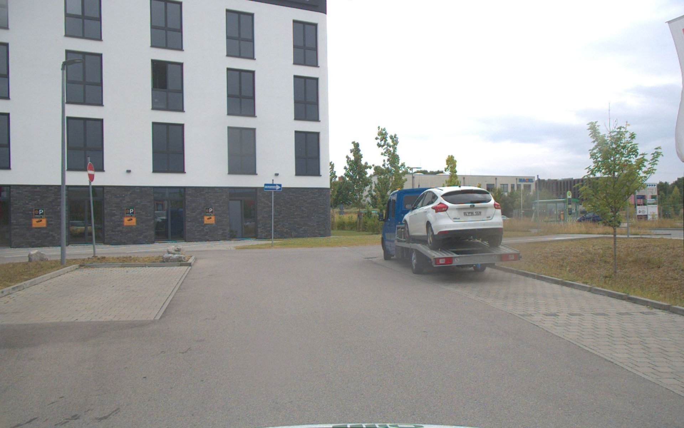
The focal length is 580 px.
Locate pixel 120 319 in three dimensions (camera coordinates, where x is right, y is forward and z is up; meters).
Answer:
(-3.40, 8.63, -1.55)

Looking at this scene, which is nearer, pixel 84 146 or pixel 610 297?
pixel 610 297

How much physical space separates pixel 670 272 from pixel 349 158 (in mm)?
29351

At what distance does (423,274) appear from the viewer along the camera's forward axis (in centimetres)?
1507

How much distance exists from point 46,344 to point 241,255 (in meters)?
14.8

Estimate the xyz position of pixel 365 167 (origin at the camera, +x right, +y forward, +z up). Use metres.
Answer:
(1.22, 39.14, 2.79)

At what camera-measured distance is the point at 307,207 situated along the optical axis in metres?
34.7

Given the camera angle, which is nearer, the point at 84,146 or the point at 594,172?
the point at 594,172

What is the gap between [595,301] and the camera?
10.3m

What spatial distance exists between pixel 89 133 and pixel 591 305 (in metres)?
26.7

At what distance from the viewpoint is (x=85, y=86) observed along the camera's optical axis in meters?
29.1

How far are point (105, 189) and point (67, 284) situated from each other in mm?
17523

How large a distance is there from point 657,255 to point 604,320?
43.5 feet

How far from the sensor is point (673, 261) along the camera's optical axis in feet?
61.7

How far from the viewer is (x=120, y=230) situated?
1167 inches

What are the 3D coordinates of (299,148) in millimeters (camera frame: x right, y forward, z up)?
(-2923, 35140, 3628)

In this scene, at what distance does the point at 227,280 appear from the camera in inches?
532

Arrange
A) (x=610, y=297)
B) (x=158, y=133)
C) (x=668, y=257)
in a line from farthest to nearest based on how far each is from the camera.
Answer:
(x=158, y=133) > (x=668, y=257) > (x=610, y=297)

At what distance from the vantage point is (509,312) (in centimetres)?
905

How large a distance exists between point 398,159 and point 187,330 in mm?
32257

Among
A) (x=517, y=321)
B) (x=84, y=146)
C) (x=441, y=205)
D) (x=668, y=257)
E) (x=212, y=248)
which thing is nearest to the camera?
(x=517, y=321)

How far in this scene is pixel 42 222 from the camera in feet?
91.5
